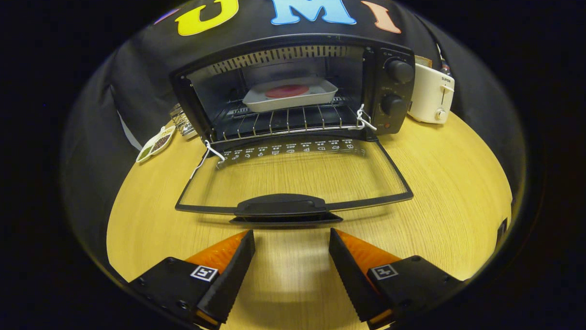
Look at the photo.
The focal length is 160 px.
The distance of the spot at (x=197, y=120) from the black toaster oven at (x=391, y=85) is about 26.2cm.
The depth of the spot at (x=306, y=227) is 15.0cm.
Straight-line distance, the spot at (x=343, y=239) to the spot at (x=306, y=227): 4.5cm.
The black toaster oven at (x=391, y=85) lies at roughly 14.2cm from the camera.
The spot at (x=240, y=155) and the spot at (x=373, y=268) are 23.0cm apart.
